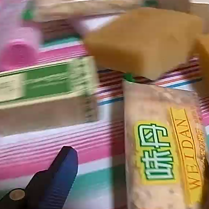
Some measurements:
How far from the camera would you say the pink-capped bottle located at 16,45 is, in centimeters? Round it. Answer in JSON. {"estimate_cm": 16}
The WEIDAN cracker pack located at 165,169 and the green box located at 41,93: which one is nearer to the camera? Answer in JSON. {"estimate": "WEIDAN cracker pack"}
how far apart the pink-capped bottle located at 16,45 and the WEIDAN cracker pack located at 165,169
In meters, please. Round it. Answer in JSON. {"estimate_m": 0.13}
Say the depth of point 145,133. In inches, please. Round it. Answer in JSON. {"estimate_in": 4}
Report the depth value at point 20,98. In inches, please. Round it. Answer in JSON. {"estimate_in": 5}
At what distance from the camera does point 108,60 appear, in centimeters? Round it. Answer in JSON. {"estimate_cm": 15}
